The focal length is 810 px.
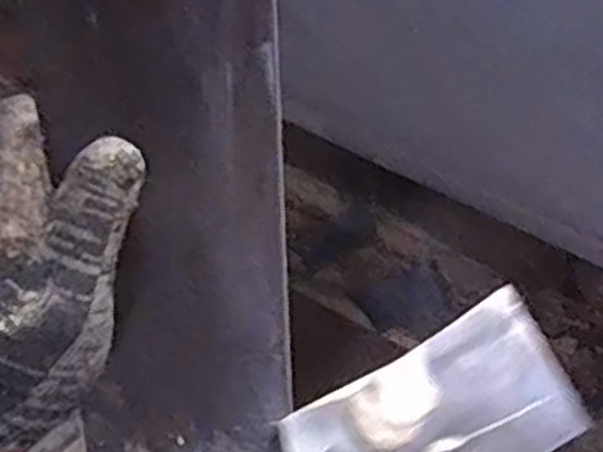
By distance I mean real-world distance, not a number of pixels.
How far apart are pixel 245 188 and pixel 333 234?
0.91 metres

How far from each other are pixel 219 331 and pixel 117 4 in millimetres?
135

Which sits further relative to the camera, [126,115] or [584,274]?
[584,274]

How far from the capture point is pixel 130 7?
0.29 meters

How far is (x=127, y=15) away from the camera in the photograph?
29.6 cm

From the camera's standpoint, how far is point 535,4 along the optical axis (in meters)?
0.65

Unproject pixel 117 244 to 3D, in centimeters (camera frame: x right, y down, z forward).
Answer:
(-6.8, 0.7, 31.2)

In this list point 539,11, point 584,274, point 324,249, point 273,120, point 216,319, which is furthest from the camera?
point 324,249

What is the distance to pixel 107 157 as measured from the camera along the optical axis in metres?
0.30

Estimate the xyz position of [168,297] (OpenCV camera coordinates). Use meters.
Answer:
(-0.053, 0.029, 0.338)

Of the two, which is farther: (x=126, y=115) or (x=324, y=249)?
(x=324, y=249)

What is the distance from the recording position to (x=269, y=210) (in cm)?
31.8

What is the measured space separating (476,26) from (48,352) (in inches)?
20.66

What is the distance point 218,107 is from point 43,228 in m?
0.08

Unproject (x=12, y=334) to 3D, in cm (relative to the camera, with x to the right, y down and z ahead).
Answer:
(-9.9, 3.7, 29.4)

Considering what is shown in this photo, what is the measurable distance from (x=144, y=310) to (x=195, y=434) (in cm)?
6.1

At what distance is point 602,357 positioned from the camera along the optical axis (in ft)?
3.19

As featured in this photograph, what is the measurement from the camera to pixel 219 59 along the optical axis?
0.975 feet

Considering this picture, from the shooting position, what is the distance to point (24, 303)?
295 millimetres

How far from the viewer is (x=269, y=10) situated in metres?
0.29

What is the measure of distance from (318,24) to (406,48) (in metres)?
0.09

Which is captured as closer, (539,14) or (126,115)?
(126,115)

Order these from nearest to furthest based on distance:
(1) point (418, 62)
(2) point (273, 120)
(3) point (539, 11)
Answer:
(2) point (273, 120), (3) point (539, 11), (1) point (418, 62)
